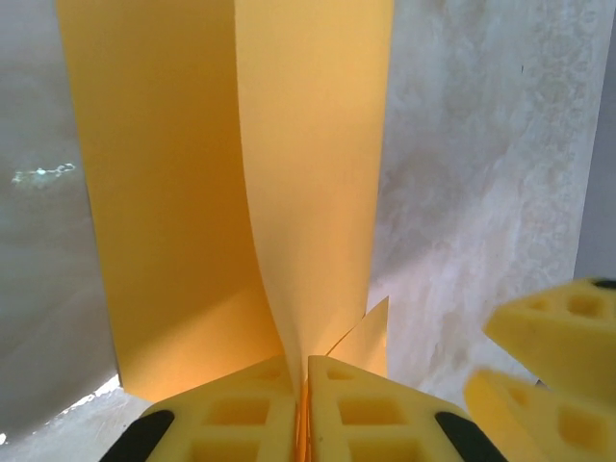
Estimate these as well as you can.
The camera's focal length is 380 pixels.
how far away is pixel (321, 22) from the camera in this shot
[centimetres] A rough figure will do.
Roughly 12 centimetres from the viewpoint.
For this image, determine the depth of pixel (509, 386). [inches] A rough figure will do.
About 4 inches from the camera.
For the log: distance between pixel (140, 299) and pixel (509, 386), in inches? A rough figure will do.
The distance is about 4 inches.
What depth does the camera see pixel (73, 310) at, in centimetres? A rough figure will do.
About 8 centimetres.
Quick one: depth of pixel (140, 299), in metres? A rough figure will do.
Somewhere near 0.09 metres.
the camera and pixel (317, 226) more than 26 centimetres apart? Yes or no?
no
